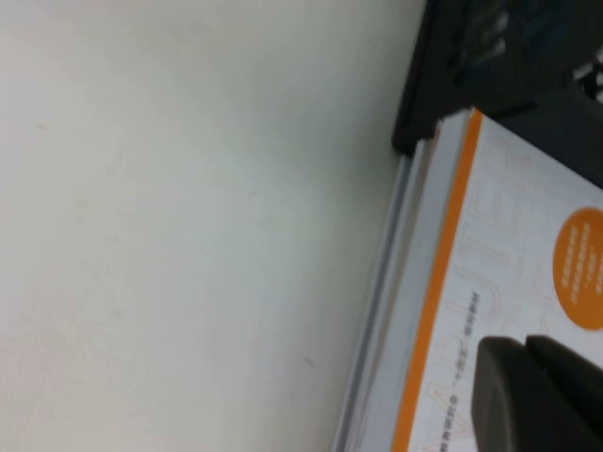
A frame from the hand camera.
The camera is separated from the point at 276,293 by 24.8 centimetres.
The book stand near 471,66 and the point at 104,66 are 15.2 centimetres apart.
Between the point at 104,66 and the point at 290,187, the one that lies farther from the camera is the point at 290,187.
